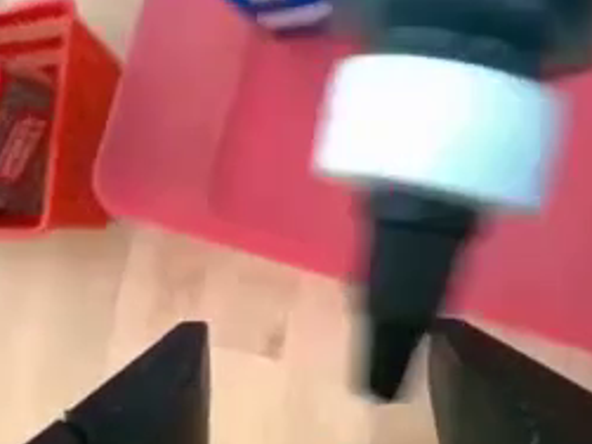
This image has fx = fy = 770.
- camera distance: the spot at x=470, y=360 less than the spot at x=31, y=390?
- Yes
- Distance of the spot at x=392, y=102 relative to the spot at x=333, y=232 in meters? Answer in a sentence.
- The direct distance between the spot at x=333, y=232 and the spot at x=392, y=102 works out to 0.251 meters.
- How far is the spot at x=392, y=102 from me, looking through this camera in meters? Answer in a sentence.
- The camera is separated from the spot at x=392, y=102 by 0.076 meters.
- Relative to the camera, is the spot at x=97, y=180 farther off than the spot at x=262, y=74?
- No
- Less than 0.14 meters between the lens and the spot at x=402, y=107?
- Yes
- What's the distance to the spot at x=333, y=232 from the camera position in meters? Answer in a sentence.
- From the lens, the spot at x=333, y=232 is about 0.327 meters away.
